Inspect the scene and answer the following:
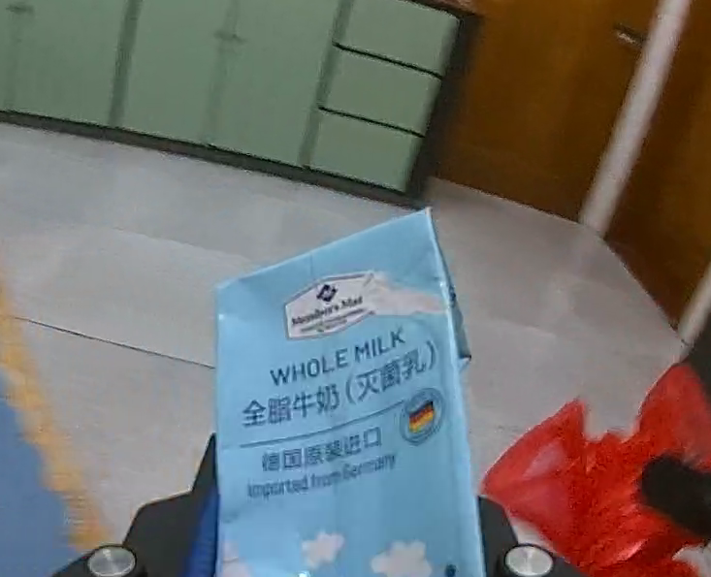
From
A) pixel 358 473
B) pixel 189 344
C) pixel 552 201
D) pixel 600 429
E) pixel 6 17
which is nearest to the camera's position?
pixel 358 473

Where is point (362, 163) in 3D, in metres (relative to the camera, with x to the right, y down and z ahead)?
(0.027, -0.456, 2.144)

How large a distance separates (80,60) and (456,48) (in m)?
1.36

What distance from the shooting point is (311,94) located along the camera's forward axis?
6.626ft

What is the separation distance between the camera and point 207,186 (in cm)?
192.9

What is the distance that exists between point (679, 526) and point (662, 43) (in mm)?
2872

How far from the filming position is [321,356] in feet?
0.34

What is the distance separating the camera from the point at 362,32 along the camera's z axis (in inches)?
75.20

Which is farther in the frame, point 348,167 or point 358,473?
point 348,167

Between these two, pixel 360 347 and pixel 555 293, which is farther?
pixel 555 293

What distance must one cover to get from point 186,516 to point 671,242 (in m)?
2.65

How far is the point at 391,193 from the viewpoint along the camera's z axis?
2200 mm

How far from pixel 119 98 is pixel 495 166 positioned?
1.68 m

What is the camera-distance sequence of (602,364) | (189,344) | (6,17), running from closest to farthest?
(189,344)
(602,364)
(6,17)

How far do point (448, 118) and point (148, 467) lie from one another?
1.63 metres

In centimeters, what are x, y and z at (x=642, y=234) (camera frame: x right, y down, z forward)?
(134.2, -26.0, 255.1)

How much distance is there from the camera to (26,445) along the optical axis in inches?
10.02

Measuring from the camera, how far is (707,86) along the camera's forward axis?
219.5 cm

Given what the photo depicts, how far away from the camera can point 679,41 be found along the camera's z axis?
7.477 feet

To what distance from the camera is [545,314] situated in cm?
178.4

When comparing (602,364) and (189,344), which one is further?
(602,364)

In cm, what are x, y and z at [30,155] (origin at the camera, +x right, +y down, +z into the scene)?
(-111.3, -46.9, 180.4)

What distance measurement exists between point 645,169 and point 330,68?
1.56m
